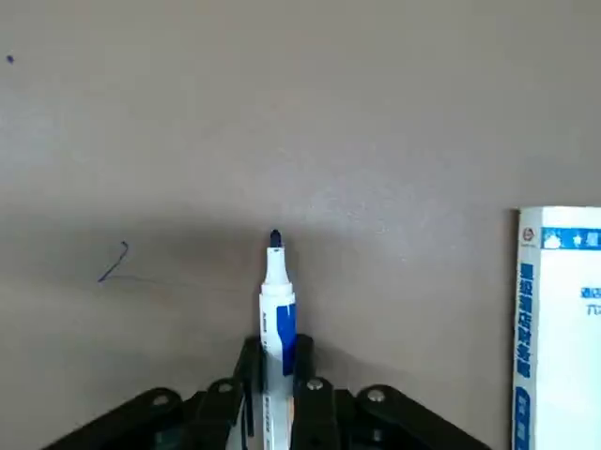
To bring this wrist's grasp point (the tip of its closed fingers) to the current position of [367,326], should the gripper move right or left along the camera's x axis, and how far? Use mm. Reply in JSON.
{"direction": "right", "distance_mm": 37}

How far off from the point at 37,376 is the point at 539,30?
0.27 metres

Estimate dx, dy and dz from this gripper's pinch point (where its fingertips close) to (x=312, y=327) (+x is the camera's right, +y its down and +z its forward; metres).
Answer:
(0.013, -0.011, 0.001)

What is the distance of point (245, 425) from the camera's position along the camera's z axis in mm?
114

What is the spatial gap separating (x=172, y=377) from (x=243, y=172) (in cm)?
9.3

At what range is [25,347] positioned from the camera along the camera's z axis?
0.498 feet

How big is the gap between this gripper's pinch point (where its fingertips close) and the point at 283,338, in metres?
0.02

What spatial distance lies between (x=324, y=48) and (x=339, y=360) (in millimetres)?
137

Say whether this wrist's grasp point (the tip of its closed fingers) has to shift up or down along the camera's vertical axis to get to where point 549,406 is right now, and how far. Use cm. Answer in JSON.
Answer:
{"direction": "down", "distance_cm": 2.0}

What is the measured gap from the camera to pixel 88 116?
15.5cm

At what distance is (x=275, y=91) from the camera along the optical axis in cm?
15.9

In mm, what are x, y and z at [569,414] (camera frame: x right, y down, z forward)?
(110, 78, 149)

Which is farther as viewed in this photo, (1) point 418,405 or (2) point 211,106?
(2) point 211,106

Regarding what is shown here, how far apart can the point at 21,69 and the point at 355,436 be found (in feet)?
0.63

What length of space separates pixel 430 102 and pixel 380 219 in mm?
57

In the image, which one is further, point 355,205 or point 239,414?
point 355,205

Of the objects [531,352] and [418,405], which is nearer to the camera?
[418,405]

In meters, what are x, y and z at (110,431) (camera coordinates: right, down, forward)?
(-0.048, 0.051, 0.090)

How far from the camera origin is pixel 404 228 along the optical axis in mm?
160

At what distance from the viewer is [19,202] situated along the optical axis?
153mm

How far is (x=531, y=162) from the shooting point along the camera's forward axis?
6.41 inches

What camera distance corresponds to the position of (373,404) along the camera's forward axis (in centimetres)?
9.8

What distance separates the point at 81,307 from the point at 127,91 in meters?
0.10

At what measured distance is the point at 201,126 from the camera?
0.515ft

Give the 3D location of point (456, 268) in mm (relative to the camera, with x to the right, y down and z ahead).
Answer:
(69, 19, 160)
